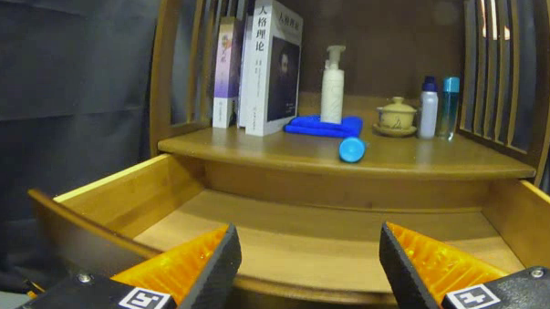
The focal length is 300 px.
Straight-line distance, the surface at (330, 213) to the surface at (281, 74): 29.7 cm.
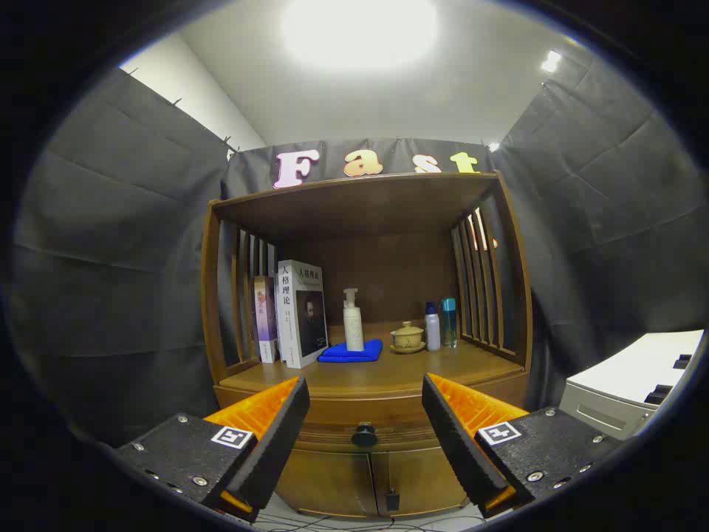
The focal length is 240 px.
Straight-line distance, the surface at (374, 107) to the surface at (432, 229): 192.3 cm.
